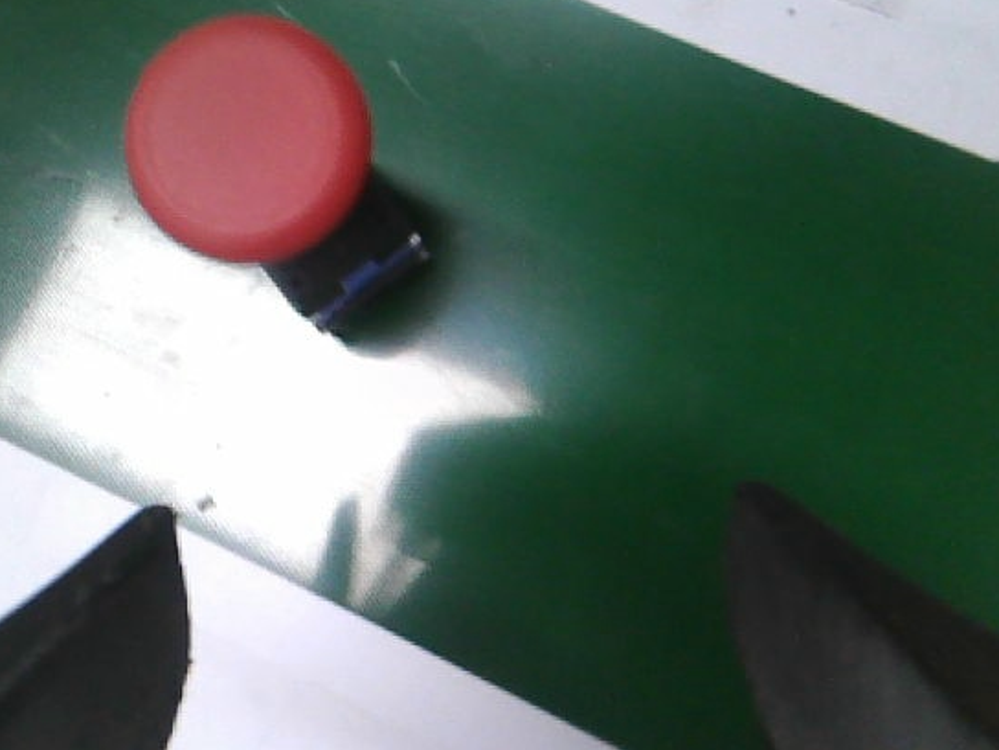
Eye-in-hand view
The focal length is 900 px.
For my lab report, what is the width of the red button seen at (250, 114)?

1.4 in.

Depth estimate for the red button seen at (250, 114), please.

5.0 in.

